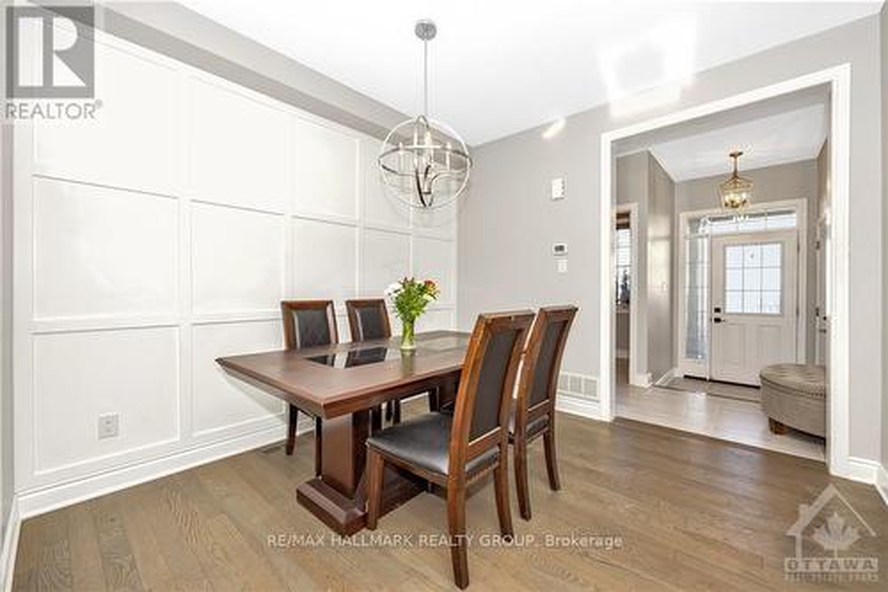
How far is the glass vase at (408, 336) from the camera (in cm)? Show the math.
Edge pixels: (407, 319), (407, 352)
Real size ~ 21.0 cm
Size in the image = 352 - 319 = 33 px
Focal length ~ 380 px
Distance from the camera = focal length * real size / size in the image = 380 * 21.0 / 33 = 241.8 cm
